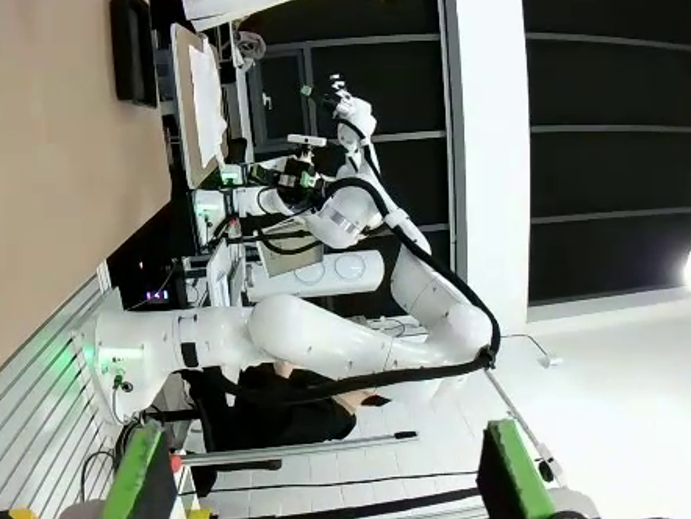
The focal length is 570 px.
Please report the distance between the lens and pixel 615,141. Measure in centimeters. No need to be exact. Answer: roughly 501 cm
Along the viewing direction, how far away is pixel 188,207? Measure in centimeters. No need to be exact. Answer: roughly 192 cm
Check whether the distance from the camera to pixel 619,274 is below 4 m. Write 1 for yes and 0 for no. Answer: 0
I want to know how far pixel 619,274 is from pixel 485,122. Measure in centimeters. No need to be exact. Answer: roughly 229 cm
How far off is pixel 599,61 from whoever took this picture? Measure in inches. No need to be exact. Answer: roughly 187 in
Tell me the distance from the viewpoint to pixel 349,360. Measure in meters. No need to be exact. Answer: roughly 0.94 m
